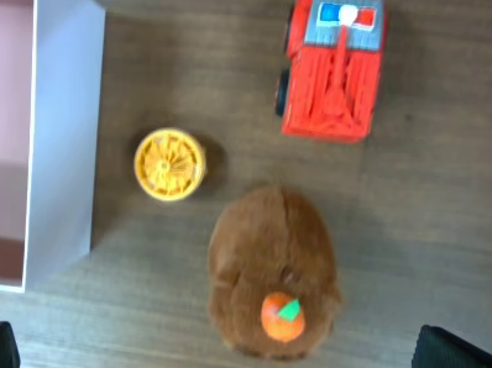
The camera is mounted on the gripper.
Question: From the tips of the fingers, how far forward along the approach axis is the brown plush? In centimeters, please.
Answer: 11.5

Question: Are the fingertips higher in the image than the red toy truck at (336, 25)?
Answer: no

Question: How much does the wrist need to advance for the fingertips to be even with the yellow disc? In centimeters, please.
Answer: 19.9

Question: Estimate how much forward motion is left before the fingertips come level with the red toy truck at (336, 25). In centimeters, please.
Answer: 16.6

